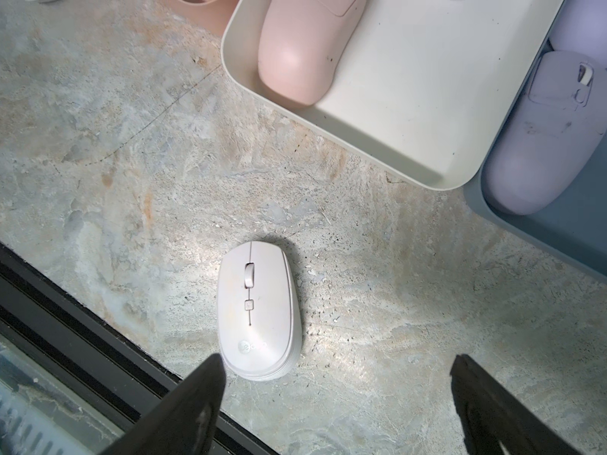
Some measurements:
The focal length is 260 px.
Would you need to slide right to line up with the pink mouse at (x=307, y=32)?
Nope.
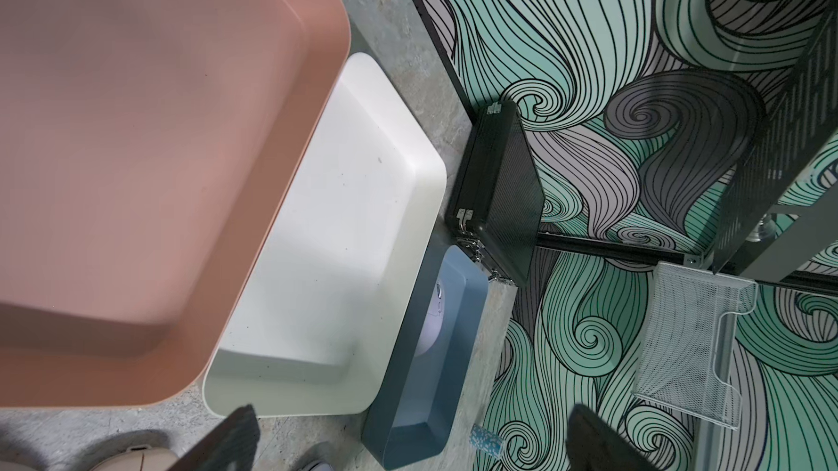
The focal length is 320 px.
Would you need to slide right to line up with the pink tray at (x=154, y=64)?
Nope.
